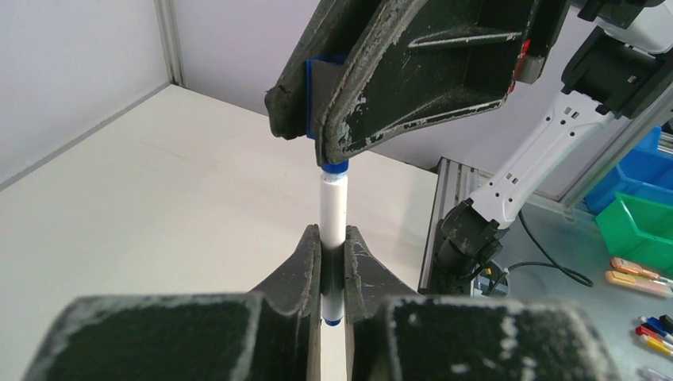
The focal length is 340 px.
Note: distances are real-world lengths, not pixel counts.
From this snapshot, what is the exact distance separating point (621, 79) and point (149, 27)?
0.895 metres

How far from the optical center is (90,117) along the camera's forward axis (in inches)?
27.94

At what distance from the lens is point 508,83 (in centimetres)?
12.2

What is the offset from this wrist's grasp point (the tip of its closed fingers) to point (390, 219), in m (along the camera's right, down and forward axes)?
(0.105, 0.037, 0.522)

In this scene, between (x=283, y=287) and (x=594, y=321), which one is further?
(x=594, y=321)

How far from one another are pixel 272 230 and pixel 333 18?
53.7 cm

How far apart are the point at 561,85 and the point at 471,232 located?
391mm

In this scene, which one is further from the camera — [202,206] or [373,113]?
[202,206]

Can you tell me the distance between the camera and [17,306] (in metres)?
0.447

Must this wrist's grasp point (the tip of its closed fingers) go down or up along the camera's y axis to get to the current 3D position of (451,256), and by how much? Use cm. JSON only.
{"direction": "down", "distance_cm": 8.7}

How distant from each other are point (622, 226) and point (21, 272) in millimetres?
1038

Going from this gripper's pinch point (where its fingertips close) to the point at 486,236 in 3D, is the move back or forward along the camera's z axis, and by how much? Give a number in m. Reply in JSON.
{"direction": "forward", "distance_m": 0.338}

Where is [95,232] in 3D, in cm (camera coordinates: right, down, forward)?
(-38.8, 6.6, 54.1)

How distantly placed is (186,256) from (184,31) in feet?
1.924

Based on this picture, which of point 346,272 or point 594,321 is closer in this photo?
point 346,272

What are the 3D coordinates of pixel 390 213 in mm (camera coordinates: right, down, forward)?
(104, 44, 680)

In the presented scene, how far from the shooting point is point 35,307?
44.9 centimetres

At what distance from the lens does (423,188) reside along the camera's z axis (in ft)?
2.467

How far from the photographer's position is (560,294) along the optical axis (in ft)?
1.989

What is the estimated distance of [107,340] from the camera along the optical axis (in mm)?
32

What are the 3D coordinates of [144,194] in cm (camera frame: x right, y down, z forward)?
(-35.0, 0.5, 61.1)

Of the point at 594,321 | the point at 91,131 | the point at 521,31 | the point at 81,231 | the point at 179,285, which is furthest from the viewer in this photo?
the point at 91,131

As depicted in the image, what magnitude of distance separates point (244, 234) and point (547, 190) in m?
0.686

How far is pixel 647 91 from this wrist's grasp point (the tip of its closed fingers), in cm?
42.8

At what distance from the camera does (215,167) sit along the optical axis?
688 millimetres

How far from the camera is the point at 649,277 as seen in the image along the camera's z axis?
647 millimetres

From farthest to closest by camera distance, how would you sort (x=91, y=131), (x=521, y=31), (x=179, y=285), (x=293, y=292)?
(x=91, y=131) > (x=179, y=285) > (x=521, y=31) > (x=293, y=292)
